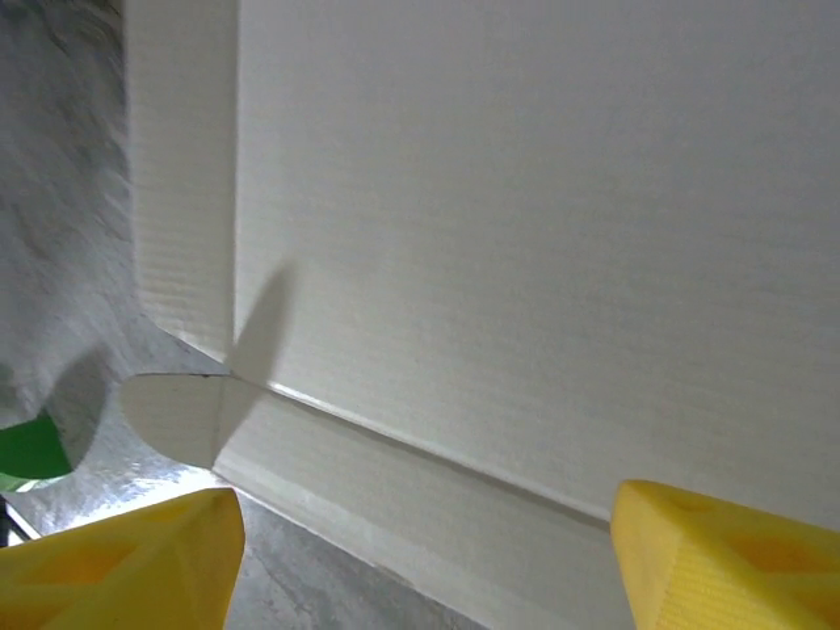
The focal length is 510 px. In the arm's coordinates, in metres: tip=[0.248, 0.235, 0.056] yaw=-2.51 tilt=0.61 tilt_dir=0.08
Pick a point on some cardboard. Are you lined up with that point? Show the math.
Cardboard: pixel (500, 255)
Going straight down, the gripper lands at: (510, 436)
Offset right in the image ≈ -0.001 m
Offset up in the image ≈ 0.046 m
Image right, in the arm's axes = (cos(yaw), sin(yaw)) = (cos(-2.51), sin(-2.51)) = (-0.807, -0.590)
Image up, in the arm's axes = (-sin(yaw), cos(yaw)) = (0.590, -0.807)
Move = offset right * image right + offset up * image up = -0.001 * (-0.807, -0.590) + 0.046 * (0.590, -0.807) = (0.028, -0.037) m
Goal = tip + move = (0.248, 0.235) + (0.028, -0.037) = (0.276, 0.198) m
Distance to move = sqrt(0.028^2 + (-0.037)^2) = 0.046 m
Lined up (within 0.02 m)? 0.046 >= 0.02, so no
